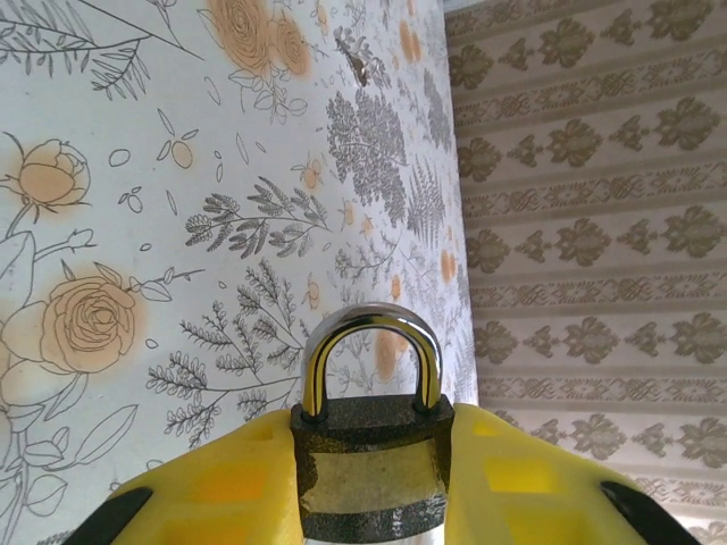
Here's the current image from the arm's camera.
The dark speckled padlock seen at [367, 478] has a depth from the camera of 0.082 meters.
The spot at pixel [307, 449] has a depth from the camera of 0.081 meters.
The spot at pixel [611, 143] has a depth from the camera of 0.606 meters.
The spot at pixel [539, 408] has a depth from the camera of 0.664 meters.
The spot at pixel [368, 483] has a depth from the camera of 0.082 meters.
The spot at pixel [281, 109] has a depth from the camera of 0.214 meters.
In this image, the depth of the spot at pixel [341, 210] is roughly 0.269 meters.
A straight line from the dark speckled padlock seen at [367, 478] to the spot at pixel [611, 143] would be 0.660 meters long.
